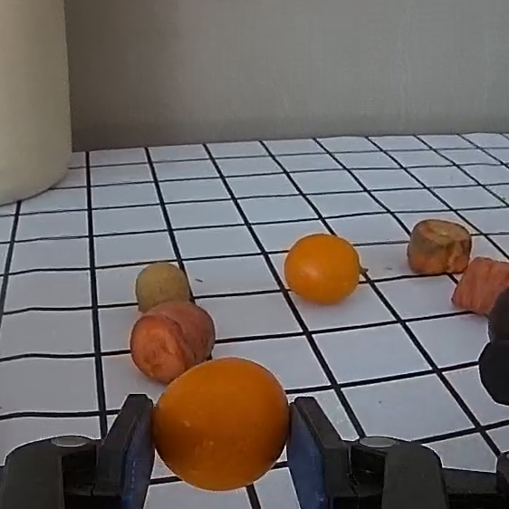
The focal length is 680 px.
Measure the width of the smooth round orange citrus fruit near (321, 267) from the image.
36 millimetres.
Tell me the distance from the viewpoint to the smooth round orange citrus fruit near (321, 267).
315 millimetres.
